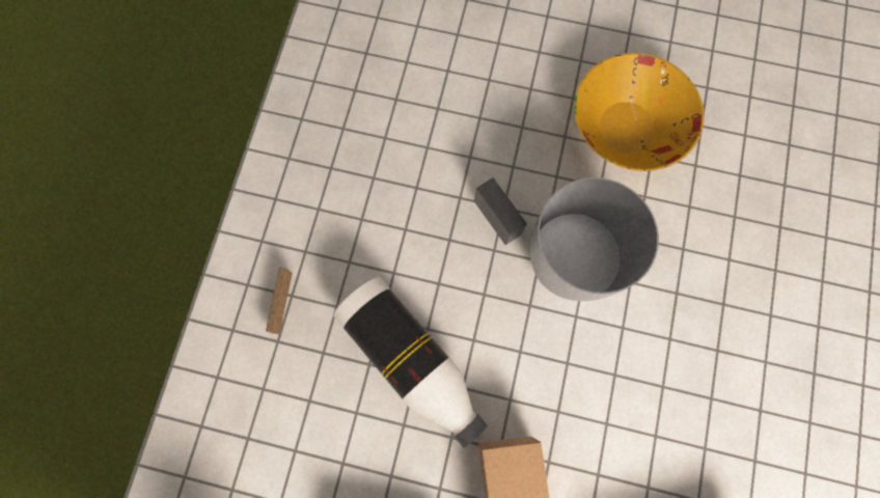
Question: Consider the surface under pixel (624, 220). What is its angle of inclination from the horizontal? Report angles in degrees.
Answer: 85°

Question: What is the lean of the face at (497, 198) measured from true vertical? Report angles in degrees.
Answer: 90°

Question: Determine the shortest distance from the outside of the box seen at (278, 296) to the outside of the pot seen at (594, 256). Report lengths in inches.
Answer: 9.3 in

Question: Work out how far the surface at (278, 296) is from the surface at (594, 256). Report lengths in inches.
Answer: 12.4 in

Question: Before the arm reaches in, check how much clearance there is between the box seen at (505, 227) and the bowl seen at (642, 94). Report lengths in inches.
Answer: 3.9 in

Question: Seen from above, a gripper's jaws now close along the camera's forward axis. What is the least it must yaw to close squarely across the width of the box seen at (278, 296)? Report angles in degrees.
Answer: 82°

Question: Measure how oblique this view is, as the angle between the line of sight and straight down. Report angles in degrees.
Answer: 13°

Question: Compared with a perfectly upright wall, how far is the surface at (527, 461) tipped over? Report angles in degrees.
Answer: 90°

